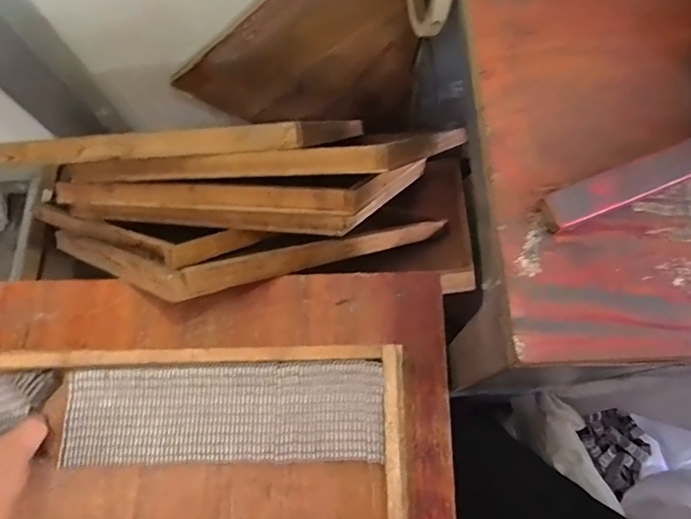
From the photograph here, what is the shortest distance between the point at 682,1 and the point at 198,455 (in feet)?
1.55

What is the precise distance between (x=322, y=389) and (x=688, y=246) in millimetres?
270

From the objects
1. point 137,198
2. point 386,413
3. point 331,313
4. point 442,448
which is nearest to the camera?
point 386,413

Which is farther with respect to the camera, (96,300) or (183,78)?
(183,78)

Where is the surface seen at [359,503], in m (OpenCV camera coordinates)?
(0.011, 0.191, 0.378)

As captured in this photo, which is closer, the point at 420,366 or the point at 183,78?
the point at 420,366

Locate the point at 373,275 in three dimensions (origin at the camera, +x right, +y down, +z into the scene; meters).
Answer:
(0.030, 0.017, 0.501)

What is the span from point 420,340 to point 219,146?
0.28m

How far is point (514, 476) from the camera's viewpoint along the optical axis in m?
0.50

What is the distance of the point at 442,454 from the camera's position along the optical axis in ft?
1.45

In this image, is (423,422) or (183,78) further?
(183,78)

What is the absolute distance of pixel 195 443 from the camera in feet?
1.26

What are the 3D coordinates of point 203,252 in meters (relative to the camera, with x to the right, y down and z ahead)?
(-0.164, -0.007, 0.574)

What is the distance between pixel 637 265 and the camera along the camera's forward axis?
25.7 cm

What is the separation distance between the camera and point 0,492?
338mm

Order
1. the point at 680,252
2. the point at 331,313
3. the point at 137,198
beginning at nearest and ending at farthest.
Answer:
1. the point at 680,252
2. the point at 331,313
3. the point at 137,198

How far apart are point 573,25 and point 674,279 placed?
0.18 m

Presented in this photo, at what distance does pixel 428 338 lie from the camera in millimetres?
478

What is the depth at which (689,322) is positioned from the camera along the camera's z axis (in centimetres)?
24.4

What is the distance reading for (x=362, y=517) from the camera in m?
0.38

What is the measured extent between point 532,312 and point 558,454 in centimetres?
40.5

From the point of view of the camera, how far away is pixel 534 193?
272 millimetres

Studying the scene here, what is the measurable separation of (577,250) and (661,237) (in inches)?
1.94
